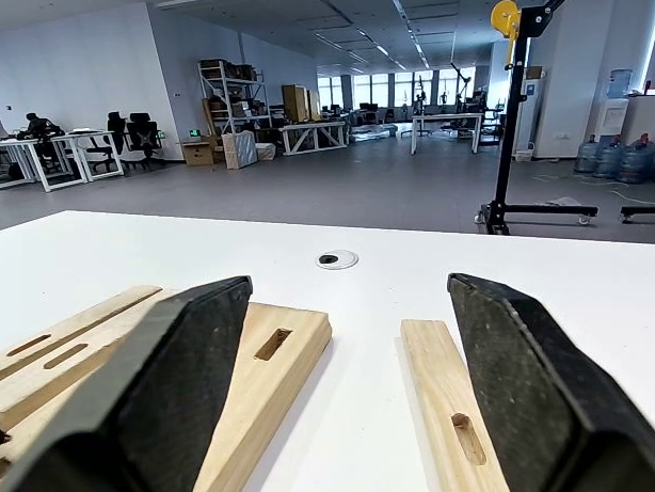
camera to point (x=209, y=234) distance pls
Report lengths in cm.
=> ~56.8 cm.
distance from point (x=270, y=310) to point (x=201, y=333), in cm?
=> ~20.8 cm.
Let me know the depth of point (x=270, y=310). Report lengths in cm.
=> ~27.6 cm.
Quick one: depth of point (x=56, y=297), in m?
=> ~0.395 m.
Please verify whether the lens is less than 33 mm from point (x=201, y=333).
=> No.
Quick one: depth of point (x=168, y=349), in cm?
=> ~6.1 cm.
